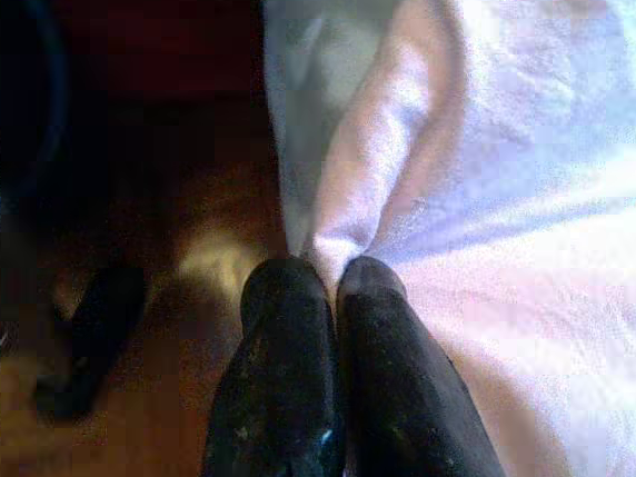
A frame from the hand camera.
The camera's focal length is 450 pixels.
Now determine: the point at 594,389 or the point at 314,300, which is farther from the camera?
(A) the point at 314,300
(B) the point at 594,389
B
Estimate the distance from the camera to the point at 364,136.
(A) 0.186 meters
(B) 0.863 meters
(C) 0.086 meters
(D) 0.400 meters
C
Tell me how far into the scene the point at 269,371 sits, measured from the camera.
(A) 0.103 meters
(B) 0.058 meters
B
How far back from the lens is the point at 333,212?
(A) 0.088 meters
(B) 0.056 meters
A
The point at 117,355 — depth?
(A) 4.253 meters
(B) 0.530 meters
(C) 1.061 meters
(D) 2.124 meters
B
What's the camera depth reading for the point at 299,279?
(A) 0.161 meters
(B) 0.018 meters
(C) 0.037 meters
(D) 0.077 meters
D
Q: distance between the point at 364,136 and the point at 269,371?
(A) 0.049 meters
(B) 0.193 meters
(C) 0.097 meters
A
